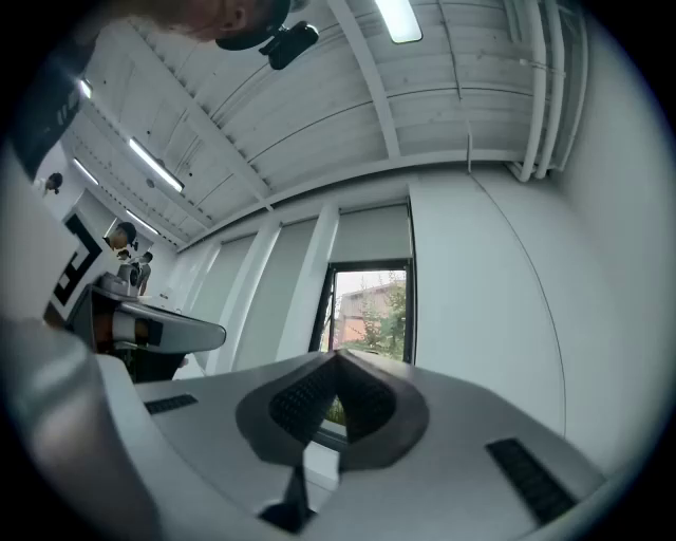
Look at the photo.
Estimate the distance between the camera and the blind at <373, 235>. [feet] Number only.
4.6
